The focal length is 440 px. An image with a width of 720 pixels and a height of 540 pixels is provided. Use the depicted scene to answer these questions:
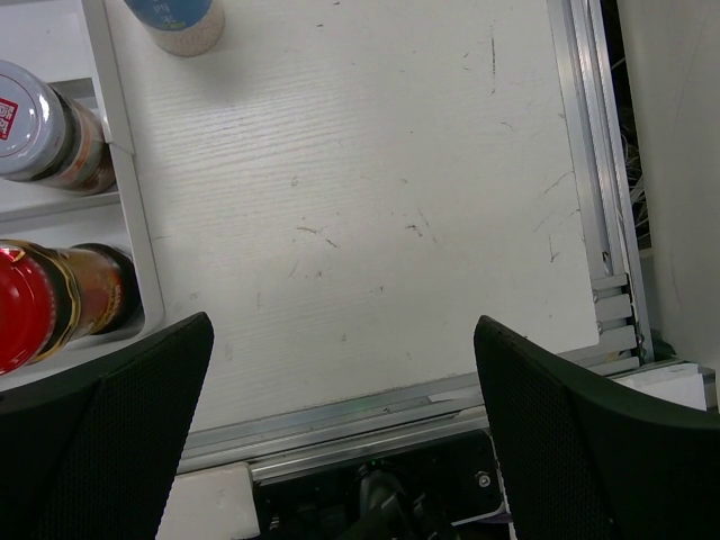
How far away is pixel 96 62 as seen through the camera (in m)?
0.29

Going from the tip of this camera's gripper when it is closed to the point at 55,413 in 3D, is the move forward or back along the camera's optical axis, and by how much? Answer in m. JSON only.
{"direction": "back", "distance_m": 0.074}

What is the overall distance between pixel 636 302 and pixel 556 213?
12.1cm

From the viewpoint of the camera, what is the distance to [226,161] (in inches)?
13.40

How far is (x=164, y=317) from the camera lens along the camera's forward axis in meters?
0.34

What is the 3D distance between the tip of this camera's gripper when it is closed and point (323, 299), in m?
0.21

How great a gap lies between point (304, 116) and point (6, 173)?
196 mm

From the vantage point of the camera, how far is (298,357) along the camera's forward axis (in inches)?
13.94

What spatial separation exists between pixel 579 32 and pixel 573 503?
423 mm

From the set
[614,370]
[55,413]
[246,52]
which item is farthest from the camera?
[614,370]

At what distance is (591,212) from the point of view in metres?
0.39

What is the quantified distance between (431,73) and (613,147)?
183 mm

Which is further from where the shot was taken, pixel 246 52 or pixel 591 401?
pixel 246 52

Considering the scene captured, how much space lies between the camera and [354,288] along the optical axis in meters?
0.36

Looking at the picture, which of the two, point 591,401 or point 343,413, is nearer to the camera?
point 591,401

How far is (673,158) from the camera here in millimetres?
385

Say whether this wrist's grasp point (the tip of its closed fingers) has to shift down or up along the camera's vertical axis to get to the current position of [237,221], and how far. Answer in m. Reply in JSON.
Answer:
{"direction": "up", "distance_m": 0.060}

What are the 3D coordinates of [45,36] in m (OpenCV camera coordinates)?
(-0.228, -0.174, 0.316)

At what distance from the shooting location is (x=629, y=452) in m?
0.06

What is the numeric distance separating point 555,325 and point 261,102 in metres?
0.30

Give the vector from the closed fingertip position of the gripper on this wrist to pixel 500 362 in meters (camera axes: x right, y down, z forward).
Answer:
(0.045, 0.007, -0.029)

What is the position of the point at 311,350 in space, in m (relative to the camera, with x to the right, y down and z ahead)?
(-0.040, 0.059, 0.355)

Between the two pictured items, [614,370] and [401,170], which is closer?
[401,170]

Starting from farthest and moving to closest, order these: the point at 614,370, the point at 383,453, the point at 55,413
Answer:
1. the point at 614,370
2. the point at 383,453
3. the point at 55,413

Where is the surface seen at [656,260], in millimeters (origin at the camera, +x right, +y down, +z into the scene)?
(282, -16, 415)

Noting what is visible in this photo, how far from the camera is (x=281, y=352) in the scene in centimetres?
35.3

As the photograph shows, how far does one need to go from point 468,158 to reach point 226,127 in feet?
0.64
